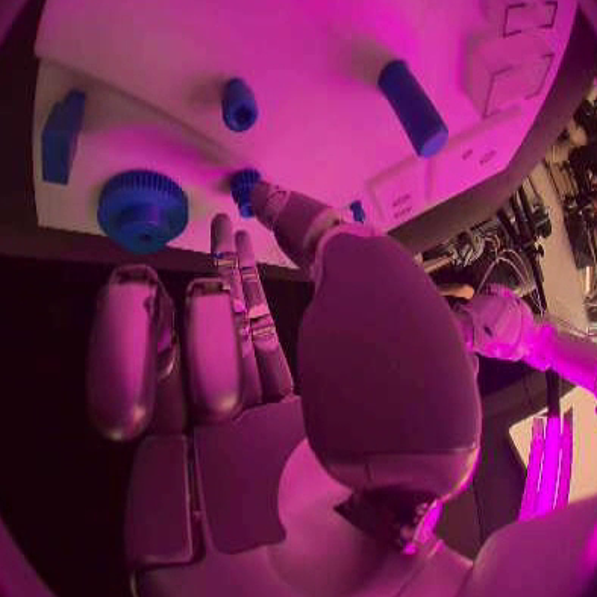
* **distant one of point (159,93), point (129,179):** point (129,179)
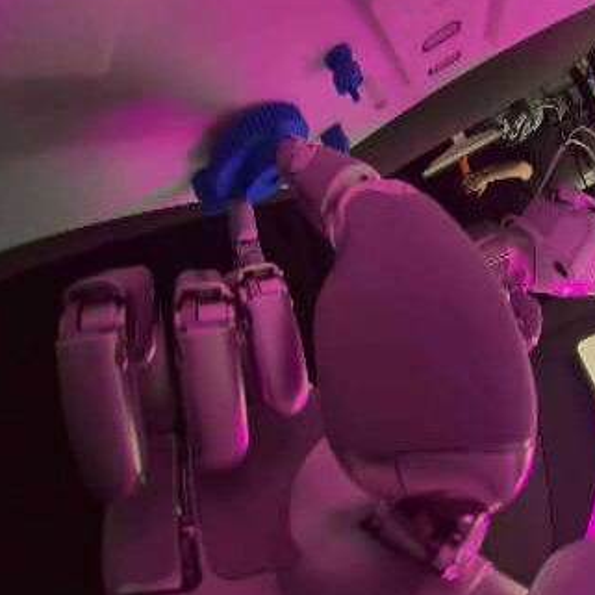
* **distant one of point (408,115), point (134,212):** point (408,115)
